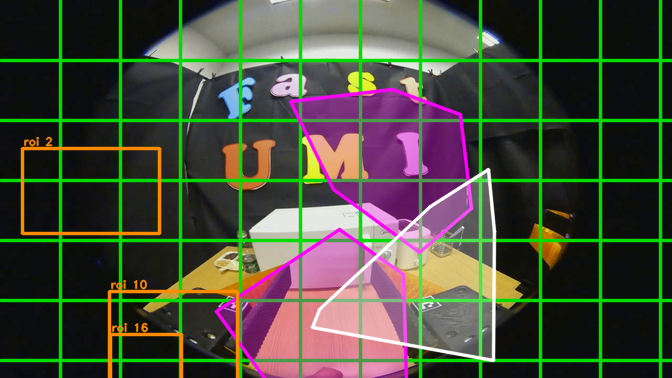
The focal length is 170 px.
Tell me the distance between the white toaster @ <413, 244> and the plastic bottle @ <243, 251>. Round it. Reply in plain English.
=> Roughly 53 cm.
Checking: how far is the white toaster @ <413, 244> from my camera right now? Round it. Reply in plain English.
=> The depth is 47 cm.
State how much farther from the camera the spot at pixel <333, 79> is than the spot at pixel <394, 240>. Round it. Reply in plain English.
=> Approximately 41 cm.
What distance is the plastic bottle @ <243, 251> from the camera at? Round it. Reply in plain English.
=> I'd estimate 42 cm.
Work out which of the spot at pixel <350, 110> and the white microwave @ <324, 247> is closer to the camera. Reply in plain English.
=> The white microwave @ <324, 247> is nearer.
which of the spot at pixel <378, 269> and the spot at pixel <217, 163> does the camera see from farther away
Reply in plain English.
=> That would be the spot at pixel <217, 163>.
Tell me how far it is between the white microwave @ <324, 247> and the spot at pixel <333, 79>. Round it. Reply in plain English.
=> Estimated: 104 cm.
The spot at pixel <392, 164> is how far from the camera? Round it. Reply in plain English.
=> I'd estimate 84 cm.
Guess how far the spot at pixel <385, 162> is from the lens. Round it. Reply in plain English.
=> About 85 cm from the camera.
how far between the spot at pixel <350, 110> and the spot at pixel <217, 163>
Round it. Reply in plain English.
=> 81 cm or so.
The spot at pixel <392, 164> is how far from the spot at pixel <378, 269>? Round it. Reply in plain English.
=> They're about 81 cm apart.
